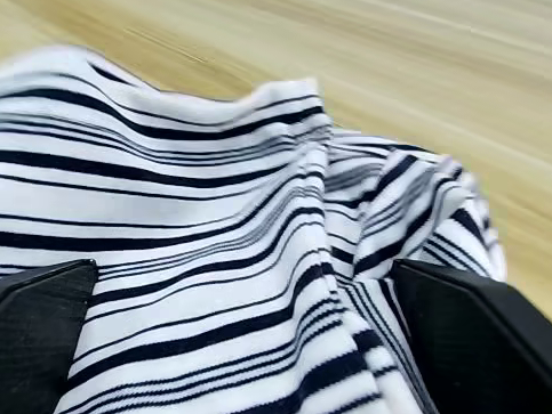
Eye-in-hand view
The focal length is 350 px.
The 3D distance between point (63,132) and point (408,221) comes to 0.119 m.
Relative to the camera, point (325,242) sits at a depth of 0.095 m.
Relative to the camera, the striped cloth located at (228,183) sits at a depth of 0.127 m.
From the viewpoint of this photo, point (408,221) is 0.107 m away.
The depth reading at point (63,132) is 0.121 m.
